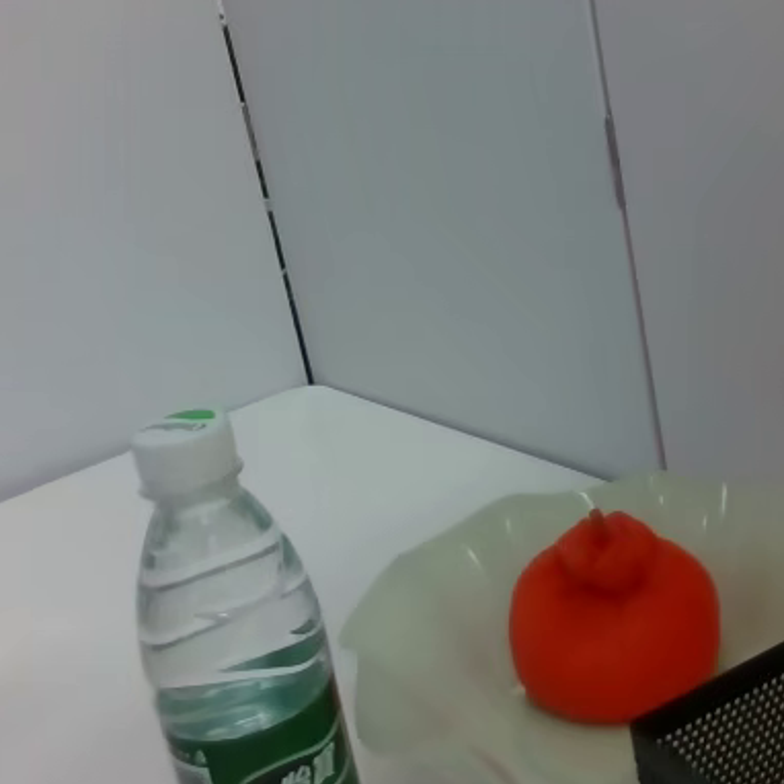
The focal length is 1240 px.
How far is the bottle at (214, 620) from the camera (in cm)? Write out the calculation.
Actual size ~ 5.9 cm
Edges: (138, 637), (317, 598)
Size in the image = sqrt((317 - 138)**2 + (637 - 598)**2) = 183 px
Distance from the camera = focal length * actual size / size in the image = 1240 * 5.9 / 183 = 40.0 cm
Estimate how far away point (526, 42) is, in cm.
66.8
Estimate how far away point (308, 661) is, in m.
0.409
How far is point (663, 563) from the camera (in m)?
0.501
